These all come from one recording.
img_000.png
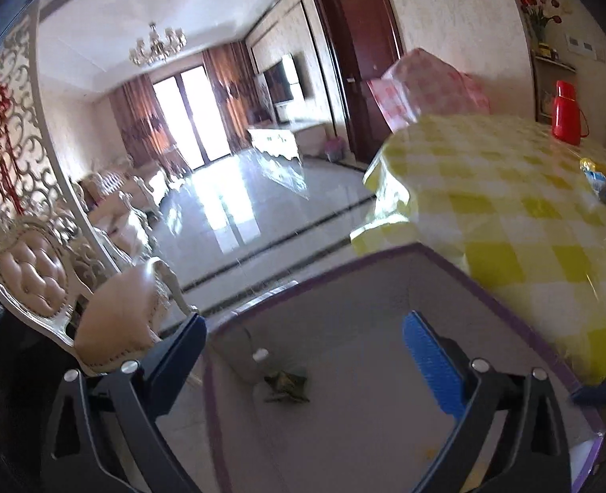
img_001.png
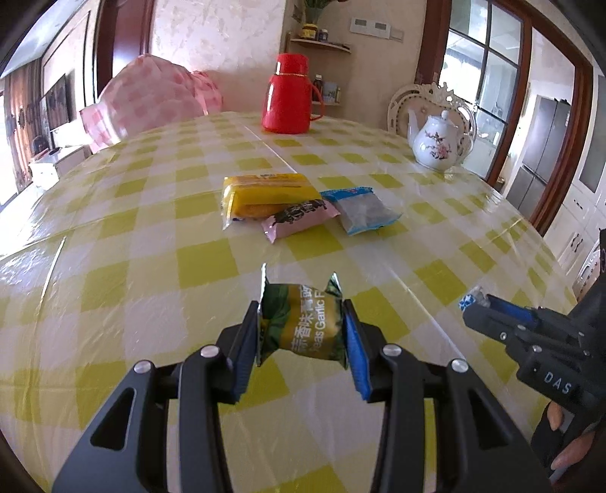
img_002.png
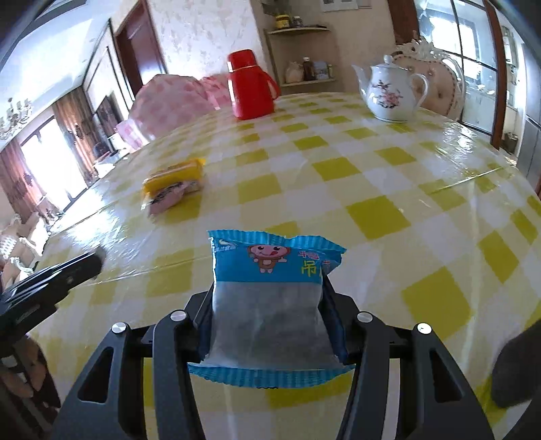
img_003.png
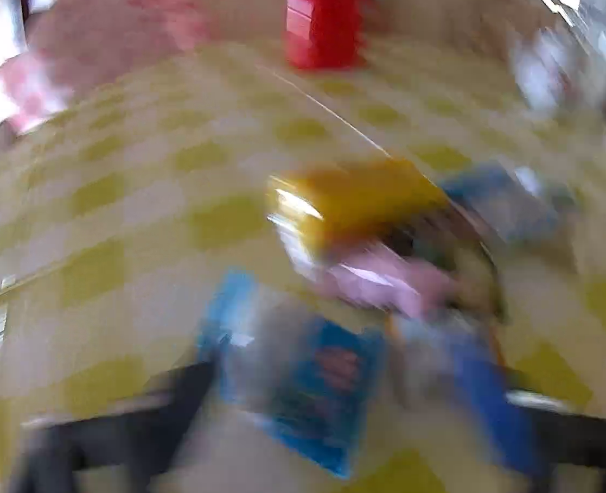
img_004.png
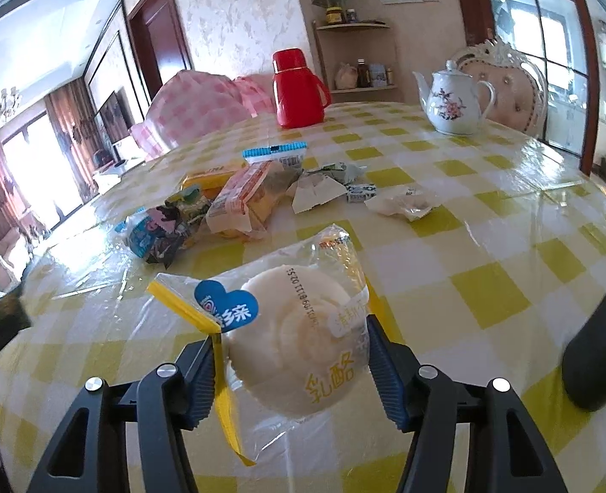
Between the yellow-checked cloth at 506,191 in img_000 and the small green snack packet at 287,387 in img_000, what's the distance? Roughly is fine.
approx 388 mm

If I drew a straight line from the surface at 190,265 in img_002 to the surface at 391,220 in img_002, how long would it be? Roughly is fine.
Just about 209 mm.

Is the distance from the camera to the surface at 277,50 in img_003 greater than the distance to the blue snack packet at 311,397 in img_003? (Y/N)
Y

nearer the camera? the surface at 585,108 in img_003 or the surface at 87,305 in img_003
It looks like the surface at 87,305 in img_003 is nearer.

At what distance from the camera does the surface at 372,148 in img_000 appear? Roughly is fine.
Close to 2571 mm.

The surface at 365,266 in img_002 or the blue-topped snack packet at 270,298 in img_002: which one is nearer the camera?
The blue-topped snack packet at 270,298 in img_002 is nearer.

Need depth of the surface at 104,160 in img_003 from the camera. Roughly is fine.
334 mm.

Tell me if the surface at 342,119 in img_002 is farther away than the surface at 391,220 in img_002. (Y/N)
Y

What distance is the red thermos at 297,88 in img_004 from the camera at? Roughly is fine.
Roughly 609 mm.

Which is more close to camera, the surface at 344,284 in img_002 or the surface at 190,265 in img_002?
the surface at 344,284 in img_002

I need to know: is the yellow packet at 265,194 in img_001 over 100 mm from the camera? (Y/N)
Y

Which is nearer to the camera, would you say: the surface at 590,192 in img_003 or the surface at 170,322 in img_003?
The surface at 170,322 in img_003 is nearer.

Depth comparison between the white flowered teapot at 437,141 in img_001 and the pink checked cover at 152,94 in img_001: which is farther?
the pink checked cover

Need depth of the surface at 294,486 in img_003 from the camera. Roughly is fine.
I'd estimate 121 mm.

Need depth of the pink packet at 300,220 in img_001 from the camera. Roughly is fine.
Estimated at 243 mm.

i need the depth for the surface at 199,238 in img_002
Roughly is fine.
Roughly 224 mm.

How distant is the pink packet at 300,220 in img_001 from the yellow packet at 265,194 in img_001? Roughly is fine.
approx 46 mm

